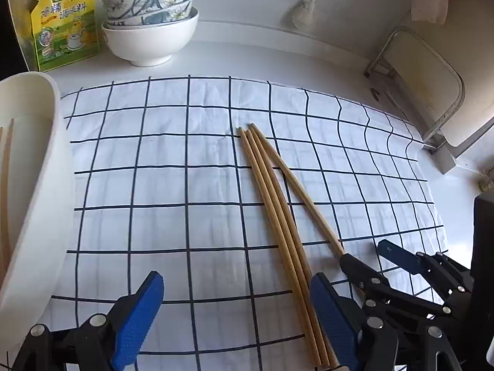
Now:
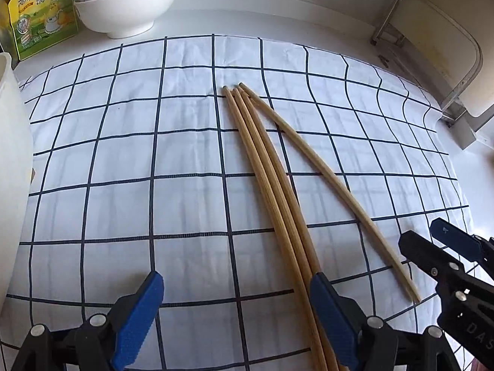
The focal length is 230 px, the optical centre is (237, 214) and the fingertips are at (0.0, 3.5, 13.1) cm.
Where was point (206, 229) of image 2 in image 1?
[229, 245]
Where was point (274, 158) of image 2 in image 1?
[278, 190]
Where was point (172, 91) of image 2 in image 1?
[196, 129]
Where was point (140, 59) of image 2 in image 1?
[167, 95]
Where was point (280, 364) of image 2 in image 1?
[282, 347]
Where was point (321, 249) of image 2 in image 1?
[312, 261]
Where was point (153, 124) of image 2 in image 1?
[183, 158]
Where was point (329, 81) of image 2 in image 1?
[324, 122]
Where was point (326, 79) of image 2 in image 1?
[322, 120]
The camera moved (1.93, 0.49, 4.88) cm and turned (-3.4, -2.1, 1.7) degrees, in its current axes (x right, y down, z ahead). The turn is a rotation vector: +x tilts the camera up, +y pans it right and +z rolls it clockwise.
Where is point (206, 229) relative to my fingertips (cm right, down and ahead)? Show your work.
Same point in image 1: (229, 245)
Lens distortion: small
With the camera's turn undone = (229, 245) rotated by (3.4, 2.1, -1.7) degrees = (238, 231)
Parallax in x = 238 − 206 = 32 px
Pixels from centre = 238 − 237 = 1 px
Depth = (focal length × move right − pixels from centre × move ahead) ÷ parallax = (230 × 1.93 − 1 × 4.88) ÷ 32 = (443.9 − 4.88) ÷ 32 = 439.02 ÷ 32 = 13.7 cm
Right of the camera = (x − centre x) × depth ÷ focal length = (206 − 237) × 13.7 ÷ 230 = -1.8 cm
Down from the camera = (y − centre y) × depth ÷ focal length = (229 − 214) × 13.7 ÷ 230 = 0.9 cm
From the fingertips = (right, down, depth) − fingertips = (-1.8, 0.9, 13.7) − (0.0, 3.5, 13.1) = (-1.8, -2.6, 0.6) cm
Between the fingers? no
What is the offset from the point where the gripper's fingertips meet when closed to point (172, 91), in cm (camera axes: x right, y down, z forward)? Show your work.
Same point in image 1: (196, 129)
Lens distortion: too large to triangulate
Depth by eye ≈ 17.1 cm
Right of the camera ≈ -5.5 cm
Down from the camera ≈ -10.5 cm
From the fingertips = (right, down, depth) − fingertips = (-5.5, -10.5, 17.1) − (0.0, 3.5, 13.1) = (-5.5, -14.0, 4.0) cm
Between the fingers? no
